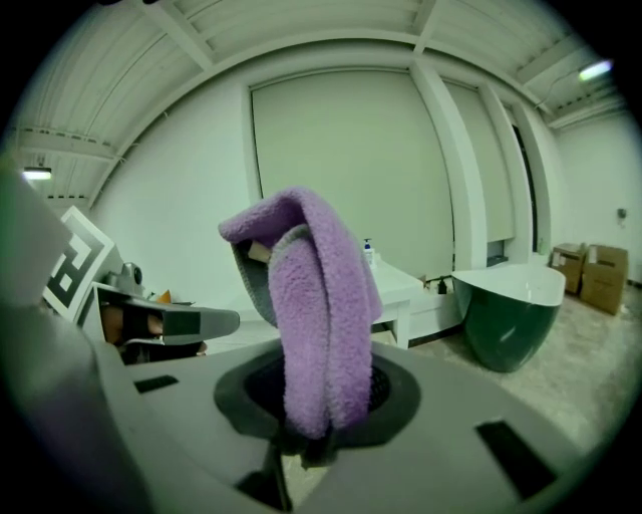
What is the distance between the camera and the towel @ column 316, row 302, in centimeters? 6.9 centimeters
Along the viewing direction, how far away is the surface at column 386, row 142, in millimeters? 949 millimeters
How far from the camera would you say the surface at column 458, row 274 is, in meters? 0.734 meters
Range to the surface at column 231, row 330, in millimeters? 128 millimeters
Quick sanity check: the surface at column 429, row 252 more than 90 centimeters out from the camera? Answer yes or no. yes
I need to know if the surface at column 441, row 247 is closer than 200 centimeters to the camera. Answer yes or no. yes
